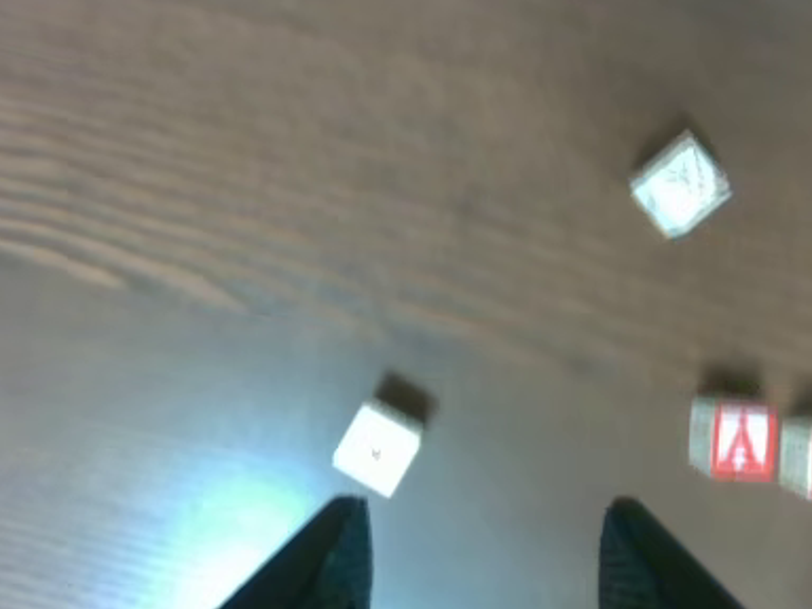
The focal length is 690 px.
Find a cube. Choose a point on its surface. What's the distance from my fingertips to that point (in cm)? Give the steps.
Where the fingertips would meet: pixel (473, 531), depth: about 9.5 cm
Cube: pixel (681, 189), depth: about 32.4 cm
Ahead = object depth - fingertip depth = 32.4 - 9.5 = 22.9 cm
Right of the fingertips: about 9.6 cm
Down from the fingertips: about -8.1 cm
Straight-line distance = sqrt(ahead^2 + right^2 + down^2) = sqrt(22.9^2 + 9.6^2 + (-8.1)^2) = 26.1 cm
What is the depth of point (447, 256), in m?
0.344
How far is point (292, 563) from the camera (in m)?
0.072
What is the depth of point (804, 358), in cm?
35.2
